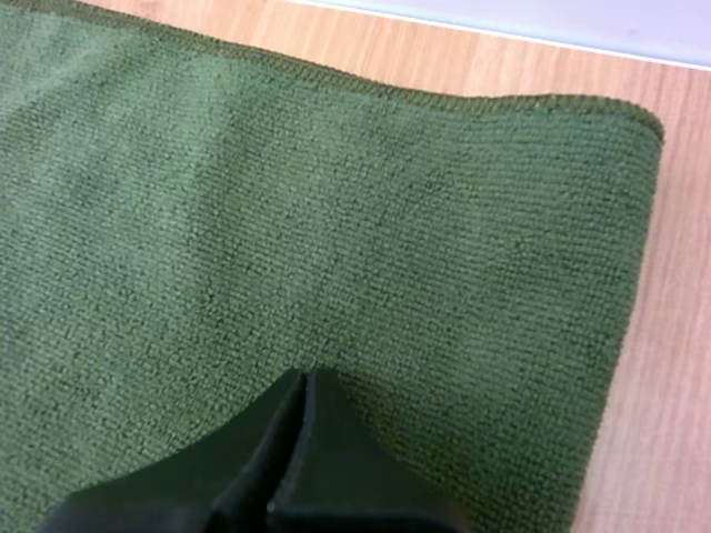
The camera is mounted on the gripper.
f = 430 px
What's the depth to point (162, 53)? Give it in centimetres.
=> 16.0 cm
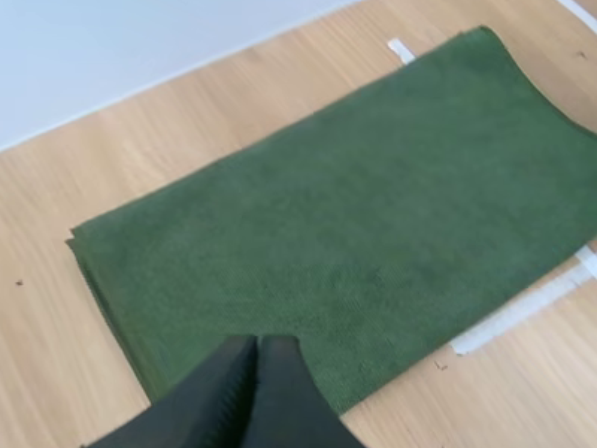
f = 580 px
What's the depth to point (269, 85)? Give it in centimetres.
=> 46.9 cm
